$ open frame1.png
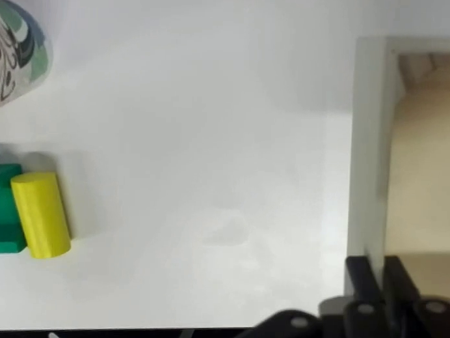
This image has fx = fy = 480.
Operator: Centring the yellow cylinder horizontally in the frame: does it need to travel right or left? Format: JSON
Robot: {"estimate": "right"}
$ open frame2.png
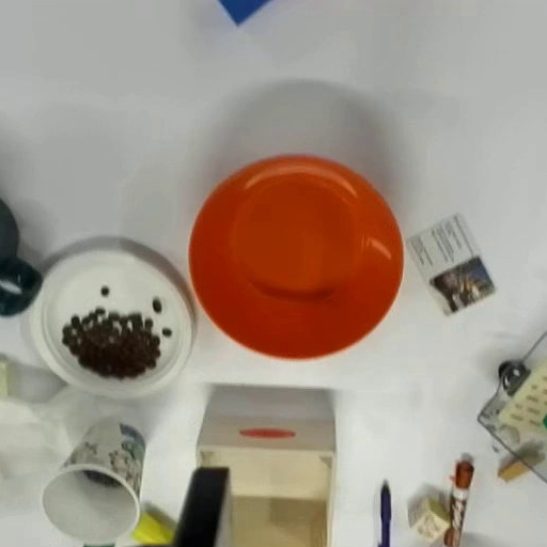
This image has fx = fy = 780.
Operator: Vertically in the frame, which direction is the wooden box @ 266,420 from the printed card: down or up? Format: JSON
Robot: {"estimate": "down"}
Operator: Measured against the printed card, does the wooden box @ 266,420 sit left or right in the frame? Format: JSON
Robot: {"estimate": "left"}
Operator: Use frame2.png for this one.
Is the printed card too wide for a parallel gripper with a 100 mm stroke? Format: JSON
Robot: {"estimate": false}
